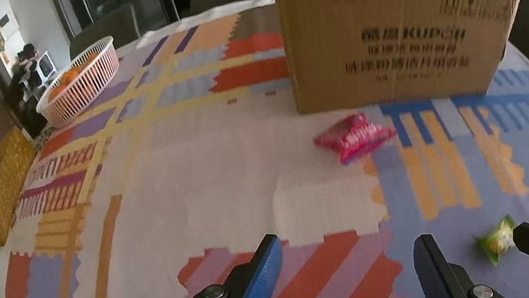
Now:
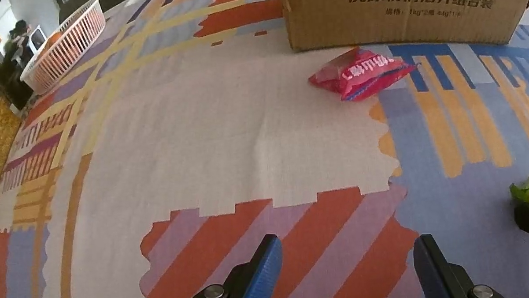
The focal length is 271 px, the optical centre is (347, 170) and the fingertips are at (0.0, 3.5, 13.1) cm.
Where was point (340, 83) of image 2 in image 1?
[339, 147]
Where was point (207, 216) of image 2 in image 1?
[235, 253]
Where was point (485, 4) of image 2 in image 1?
[462, 64]
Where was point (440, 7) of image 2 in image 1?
[422, 71]
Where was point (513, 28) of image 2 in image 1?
[489, 79]
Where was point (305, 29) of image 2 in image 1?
[308, 96]
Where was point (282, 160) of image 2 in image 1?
[295, 208]
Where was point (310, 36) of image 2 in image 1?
[313, 101]
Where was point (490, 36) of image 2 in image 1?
[469, 89]
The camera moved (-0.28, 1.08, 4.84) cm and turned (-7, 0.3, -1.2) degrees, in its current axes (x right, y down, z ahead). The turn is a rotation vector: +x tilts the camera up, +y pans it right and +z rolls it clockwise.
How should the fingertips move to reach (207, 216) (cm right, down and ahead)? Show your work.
Same point in image 1: (235, 253)
Lens distortion: too large to triangulate
Depth ≈ 15.4 cm
Right of the camera ≈ -8.9 cm
Down from the camera ≈ 2.9 cm
Offset = (right, down, depth) - fingertips = (-8.9, 2.9, 15.4) - (0.0, 3.5, 13.1) = (-8.9, -0.6, 2.3) cm
Between the fingers? no
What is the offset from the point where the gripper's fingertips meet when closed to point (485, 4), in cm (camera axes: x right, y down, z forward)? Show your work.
Same point in image 1: (462, 64)
Lens distortion: too large to triangulate
Depth ≈ 18.9 cm
Right of the camera ≈ 12.5 cm
Down from the camera ≈ -15.0 cm
Offset = (right, down, depth) - fingertips = (12.5, -15.0, 18.9) - (0.0, 3.5, 13.1) = (12.5, -18.5, 5.8) cm
Between the fingers? no
